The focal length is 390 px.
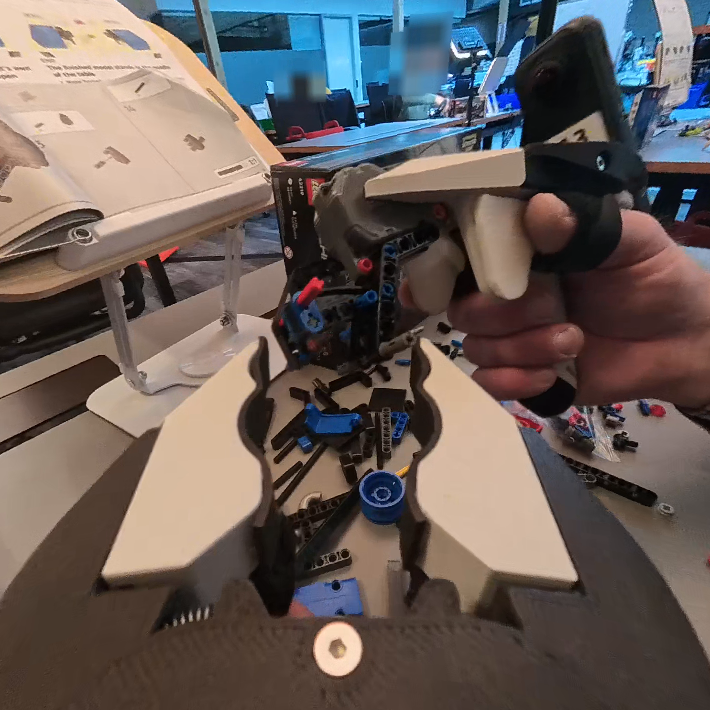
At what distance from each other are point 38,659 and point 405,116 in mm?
4013

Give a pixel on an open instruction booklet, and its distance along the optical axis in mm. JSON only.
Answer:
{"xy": [31, 122], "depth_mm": 277}

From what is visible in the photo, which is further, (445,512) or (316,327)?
(316,327)

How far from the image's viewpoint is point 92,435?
1.154 feet

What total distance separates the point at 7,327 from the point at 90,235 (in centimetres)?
121.2

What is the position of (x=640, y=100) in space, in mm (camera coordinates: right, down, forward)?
(998, -890, 1461)

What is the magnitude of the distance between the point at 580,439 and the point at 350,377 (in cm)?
20.2

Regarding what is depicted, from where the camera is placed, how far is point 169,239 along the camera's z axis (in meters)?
0.31

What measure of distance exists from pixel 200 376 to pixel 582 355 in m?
0.34

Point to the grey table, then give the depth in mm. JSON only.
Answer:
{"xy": [687, 569], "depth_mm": 216}

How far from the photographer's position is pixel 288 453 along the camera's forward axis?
31.3 centimetres

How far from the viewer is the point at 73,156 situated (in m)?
0.28

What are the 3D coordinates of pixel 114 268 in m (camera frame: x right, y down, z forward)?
(-0.176, -0.063, 0.280)

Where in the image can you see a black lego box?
(304, 216)

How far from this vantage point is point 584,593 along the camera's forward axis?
0.06 m

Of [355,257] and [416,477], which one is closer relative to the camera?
[416,477]

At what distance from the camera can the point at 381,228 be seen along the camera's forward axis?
5.92 inches

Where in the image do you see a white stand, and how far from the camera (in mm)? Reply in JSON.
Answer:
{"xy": [180, 370], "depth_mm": 418}

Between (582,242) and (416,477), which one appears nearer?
(416,477)

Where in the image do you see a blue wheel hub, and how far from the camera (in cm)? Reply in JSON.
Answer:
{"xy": [381, 494], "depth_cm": 26.1}

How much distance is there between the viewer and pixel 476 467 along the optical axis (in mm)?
80

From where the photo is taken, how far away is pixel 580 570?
0.200ft
